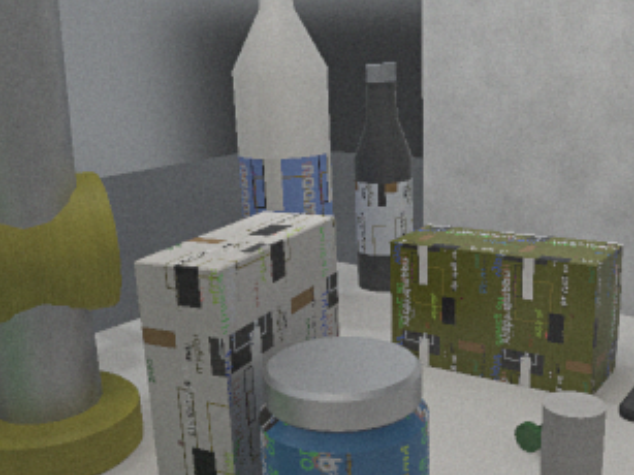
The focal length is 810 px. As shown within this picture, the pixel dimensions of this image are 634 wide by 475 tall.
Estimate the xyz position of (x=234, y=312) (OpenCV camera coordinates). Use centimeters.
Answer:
(-3.1, 2.9, 30.2)

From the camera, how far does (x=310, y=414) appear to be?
0.27 meters

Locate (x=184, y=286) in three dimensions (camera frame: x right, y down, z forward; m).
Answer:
(-0.049, 0.018, 0.299)

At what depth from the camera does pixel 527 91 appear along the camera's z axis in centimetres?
102.5

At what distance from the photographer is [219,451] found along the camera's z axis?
12.21 inches

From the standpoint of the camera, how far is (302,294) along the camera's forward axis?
0.35 meters

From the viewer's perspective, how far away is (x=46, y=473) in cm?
48.1

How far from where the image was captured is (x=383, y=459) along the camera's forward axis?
0.28 metres

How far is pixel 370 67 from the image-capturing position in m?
0.81

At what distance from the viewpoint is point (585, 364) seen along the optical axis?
0.57 metres
